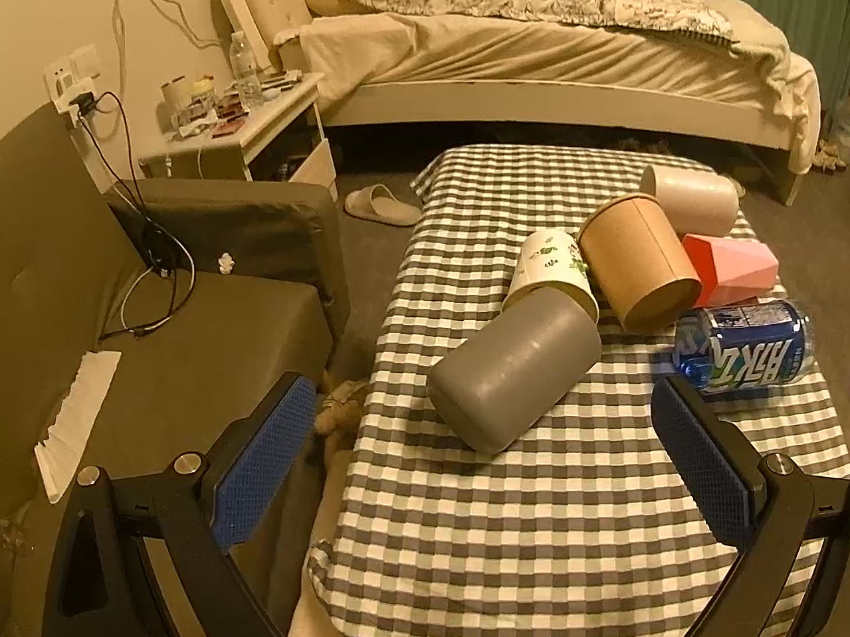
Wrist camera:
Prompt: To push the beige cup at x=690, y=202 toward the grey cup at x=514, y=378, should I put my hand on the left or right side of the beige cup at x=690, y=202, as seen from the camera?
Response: right

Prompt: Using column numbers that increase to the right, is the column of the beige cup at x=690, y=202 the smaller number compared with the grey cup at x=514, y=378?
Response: no

